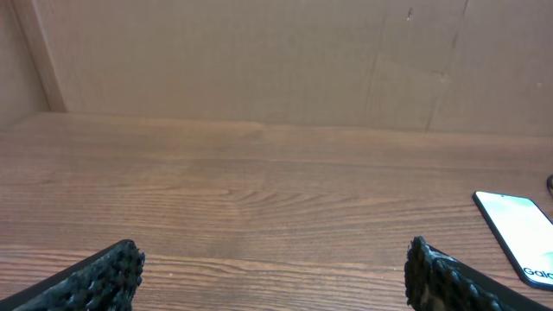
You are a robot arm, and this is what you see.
Measured from the camera, pixel <459, 176> is 46 centimetres away.
Measured from the camera, pixel <384, 22> is 53 centimetres away.
The estimated depth of pixel <320, 260> from the camera is 30 centimetres.
